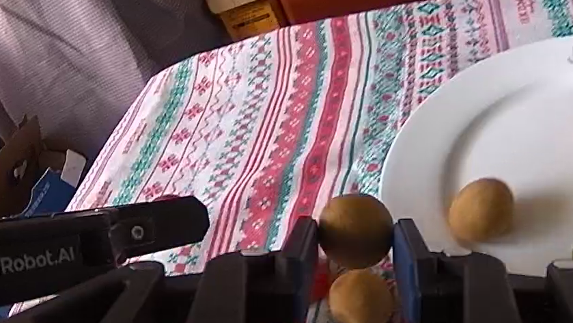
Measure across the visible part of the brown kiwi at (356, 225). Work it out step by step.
Physical span ≈ 2.3 cm
Opposite edges: (356, 193), (356, 269)
Apparent span = 269 - 193 = 76 px
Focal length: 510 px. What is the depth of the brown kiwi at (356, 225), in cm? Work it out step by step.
Distance = focal length · physical span / apparent span = 510 · 2.3 / 76 = 15.4 cm
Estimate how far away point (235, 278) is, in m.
0.085
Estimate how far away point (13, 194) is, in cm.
54.4
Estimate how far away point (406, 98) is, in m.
0.321
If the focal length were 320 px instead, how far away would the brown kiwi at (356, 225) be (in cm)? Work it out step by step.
Distance = focal length · physical span / apparent span = 320 · 2.3 / 76 = 9.7 cm
